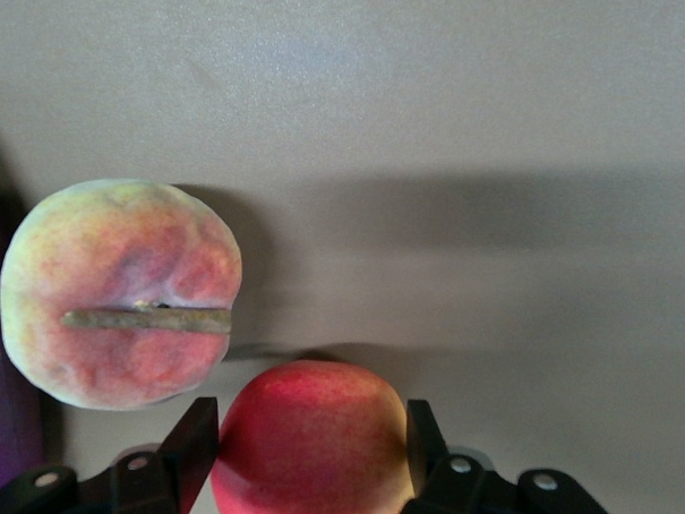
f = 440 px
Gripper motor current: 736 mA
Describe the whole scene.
Two round fruits sit on a plain grey surface, and the one at the bottom is between the black jaws of a gripper. The other, at the left, is pale yellow and pinkish red with a brown twig-like piece across it. Part of something dark purple shows at the left edge, and soft shadows stretch across the surface.
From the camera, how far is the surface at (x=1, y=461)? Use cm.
19.4cm
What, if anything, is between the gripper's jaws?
A round, smooth red and yellow fruit is between the gripper's jaws.
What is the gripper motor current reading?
The gripper motor current is 736 mA.
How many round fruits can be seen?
There are two round fruits.
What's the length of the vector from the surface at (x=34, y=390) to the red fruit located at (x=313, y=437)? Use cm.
14.5cm
